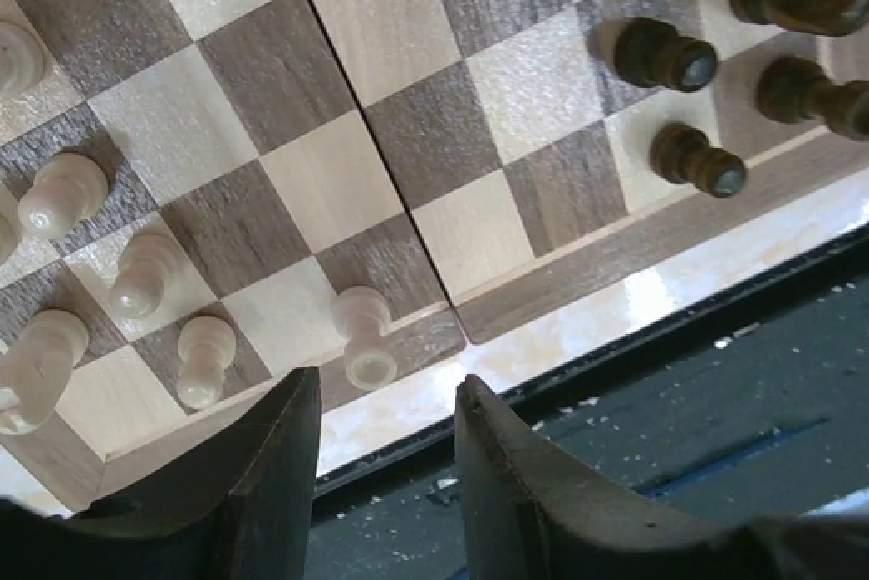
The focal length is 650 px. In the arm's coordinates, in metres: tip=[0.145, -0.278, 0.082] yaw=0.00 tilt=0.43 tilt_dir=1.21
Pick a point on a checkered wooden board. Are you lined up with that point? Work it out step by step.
Checkered wooden board: pixel (472, 20)
Where the gripper would land: (373, 354)
Gap right in the picture: about 0.029 m
Gap up in the picture: about 0.076 m
Picture right, in the arm's axes = (cos(yaw), sin(yaw)) = (cos(0.00), sin(0.00)) = (1.000, 0.000)
Picture up, in the arm's axes = (-sin(yaw), cos(yaw)) = (0.000, 1.000)
Move = gap right * picture right + gap up * picture up = 0.029 * (1.000, 0.000) + 0.076 * (0.000, 1.000) = (0.029, 0.076) m
New position = tip + move = (0.145, -0.278) + (0.029, 0.076) = (0.174, -0.202) m
Distance to move = sqrt(0.029^2 + 0.076^2) = 0.081 m
Lined up (within 0.02 m)? 0.081 >= 0.02, so no
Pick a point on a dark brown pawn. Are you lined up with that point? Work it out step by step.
Dark brown pawn: pixel (653, 54)
Where the gripper would land: (373, 354)
Gap right in the picture: about 0.070 m
Gap up in the picture: about 0.069 m
Picture right, in the arm's axes = (cos(yaw), sin(yaw)) = (cos(0.00), sin(0.00)) = (1.000, 0.000)
Picture up, in the arm's axes = (-sin(yaw), cos(yaw)) = (0.000, 1.000)
Move = gap right * picture right + gap up * picture up = 0.070 * (1.000, 0.000) + 0.069 * (0.000, 1.000) = (0.070, 0.069) m
New position = tip + move = (0.145, -0.278) + (0.070, 0.069) = (0.215, -0.209) m
Distance to move = sqrt(0.070^2 + 0.069^2) = 0.098 m
Lined up (within 0.02 m)? 0.098 >= 0.02, so no
